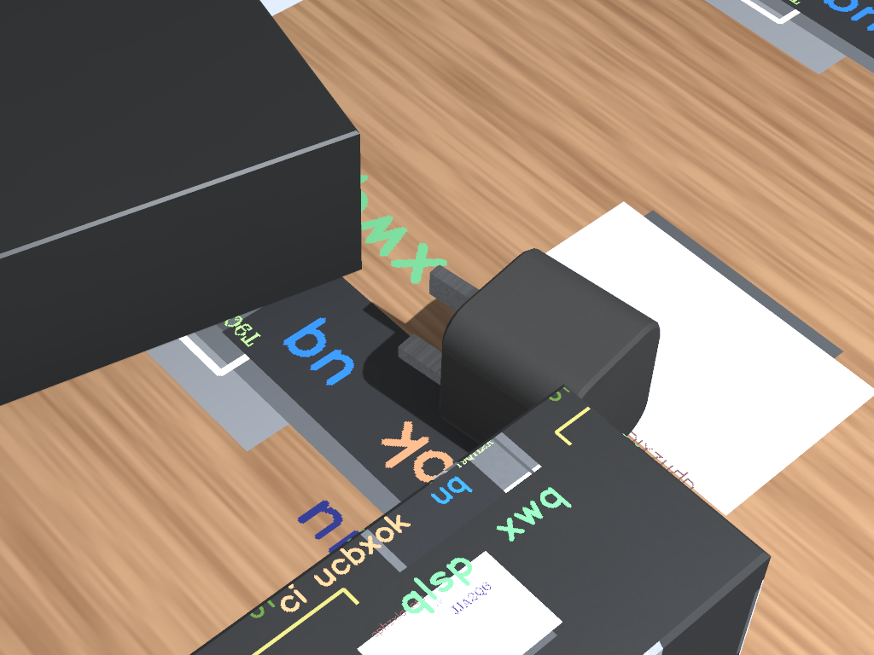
Operator: Tell me the distance from the viewpoint to point x=842, y=550. Roughly is fine.
Robot: 423 millimetres
Operator: Is the plug @ x=535, y=346 in excess of 600 millimetres from the lens? Return a boolean.
Robot: false
Operator: So how far away from us is point x=43, y=48 in this picture? Roughly is fine.
Robot: 460 millimetres
Operator: For this image, determine the depth of point x=300, y=47. Roughly is fine.
Robot: 546 millimetres
Operator: Compute the depth of point x=261, y=222 in camera coordinates. Roughly is fine.
Robot: 446 millimetres
Operator: Is point x=82, y=124 or point x=721, y=49 the nearer one?
Robot: point x=82, y=124
Operator: how far away is point x=254, y=95 from the camera in this shot
Roughly is fine.
Robot: 449 millimetres
